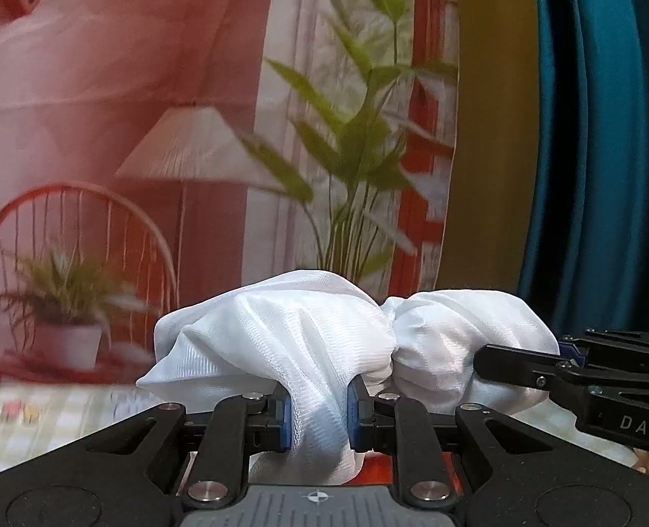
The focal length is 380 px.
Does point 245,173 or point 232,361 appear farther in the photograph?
point 245,173

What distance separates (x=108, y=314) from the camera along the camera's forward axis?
567mm

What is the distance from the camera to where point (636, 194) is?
0.476 metres

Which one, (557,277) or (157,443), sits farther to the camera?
(557,277)

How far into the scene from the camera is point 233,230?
60.2 cm

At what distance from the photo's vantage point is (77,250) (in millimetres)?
528

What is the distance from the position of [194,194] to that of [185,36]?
27.1 centimetres

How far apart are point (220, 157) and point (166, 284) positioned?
0.229 m

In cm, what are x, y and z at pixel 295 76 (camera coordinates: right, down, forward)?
(-4.8, -31.2, 56.7)

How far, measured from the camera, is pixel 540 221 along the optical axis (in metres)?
0.764

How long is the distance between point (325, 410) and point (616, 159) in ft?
2.322

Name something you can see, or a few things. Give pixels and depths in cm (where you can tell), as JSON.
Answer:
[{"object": "green checked tablecloth", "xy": [48, 414], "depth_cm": 38.5}, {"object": "printed backdrop", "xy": [174, 151], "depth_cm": 54.4}, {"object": "bunched white mesh cloth", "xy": [306, 343]}, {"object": "teal curtain", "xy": [630, 151]}]

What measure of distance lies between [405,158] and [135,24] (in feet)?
1.748

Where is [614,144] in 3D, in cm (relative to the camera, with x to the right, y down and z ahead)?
(53.9, -23.2, 51.7)

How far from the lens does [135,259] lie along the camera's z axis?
563mm

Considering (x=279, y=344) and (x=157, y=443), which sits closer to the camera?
(x=157, y=443)

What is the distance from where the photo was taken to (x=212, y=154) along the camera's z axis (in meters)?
0.562

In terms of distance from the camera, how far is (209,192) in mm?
575
